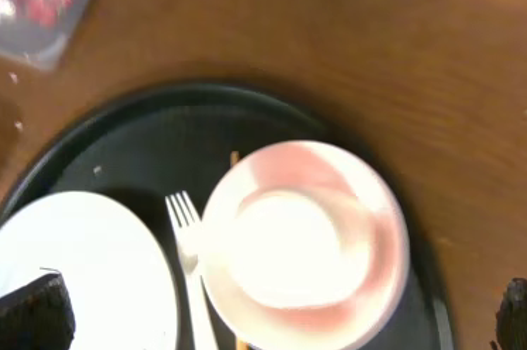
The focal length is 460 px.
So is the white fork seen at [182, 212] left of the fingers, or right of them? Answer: left
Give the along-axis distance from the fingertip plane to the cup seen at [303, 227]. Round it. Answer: roughly 11 cm
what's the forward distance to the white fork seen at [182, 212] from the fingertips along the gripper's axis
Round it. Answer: roughly 21 cm
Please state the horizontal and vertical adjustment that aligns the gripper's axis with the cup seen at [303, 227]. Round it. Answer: 1 cm to the right, 6 cm down
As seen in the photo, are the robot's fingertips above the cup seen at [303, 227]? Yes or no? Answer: no
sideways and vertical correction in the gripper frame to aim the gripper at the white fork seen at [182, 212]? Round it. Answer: 8 cm to the left, 12 cm down
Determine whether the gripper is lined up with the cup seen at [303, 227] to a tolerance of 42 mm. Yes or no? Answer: no
